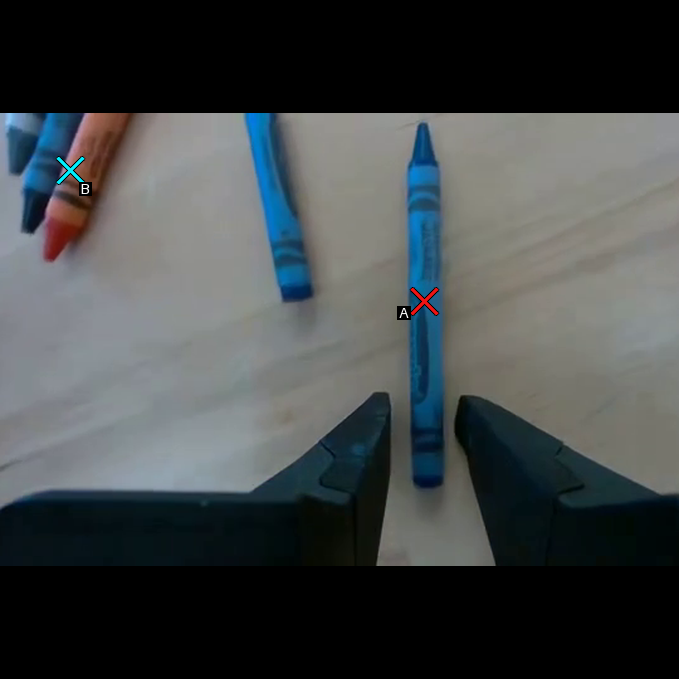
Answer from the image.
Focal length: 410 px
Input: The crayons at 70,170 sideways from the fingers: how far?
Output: 10.1 centimetres left.
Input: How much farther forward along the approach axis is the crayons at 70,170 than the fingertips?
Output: 2.5 centimetres.
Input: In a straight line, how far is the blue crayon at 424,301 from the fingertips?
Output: 3.1 centimetres.
